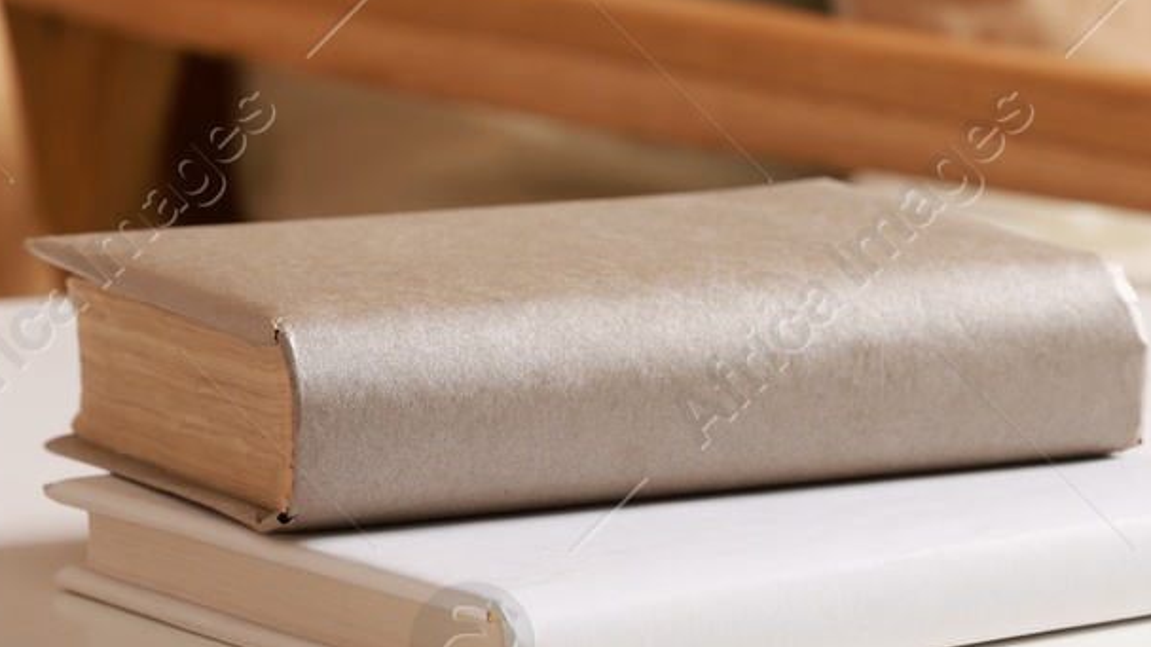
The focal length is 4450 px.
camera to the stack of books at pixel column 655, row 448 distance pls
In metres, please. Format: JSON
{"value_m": 0.760}
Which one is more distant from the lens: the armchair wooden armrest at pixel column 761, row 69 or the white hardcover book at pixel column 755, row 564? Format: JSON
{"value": "armchair wooden armrest"}
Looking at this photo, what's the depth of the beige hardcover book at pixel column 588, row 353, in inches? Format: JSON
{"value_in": 29.5}
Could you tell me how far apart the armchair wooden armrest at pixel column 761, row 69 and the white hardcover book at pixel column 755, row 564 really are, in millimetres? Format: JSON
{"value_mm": 522}
